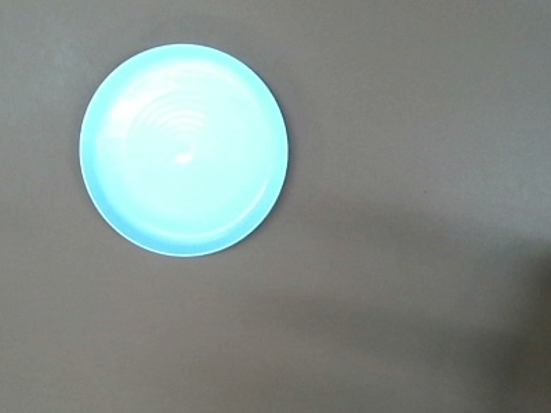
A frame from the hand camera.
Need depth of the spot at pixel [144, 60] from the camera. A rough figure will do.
The camera is 0.47 m from the spot at pixel [144, 60].
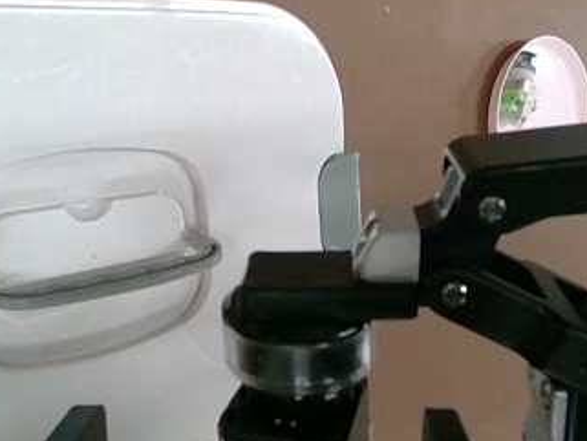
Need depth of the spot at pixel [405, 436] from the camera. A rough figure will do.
The camera is 0.70 m from the spot at pixel [405, 436].
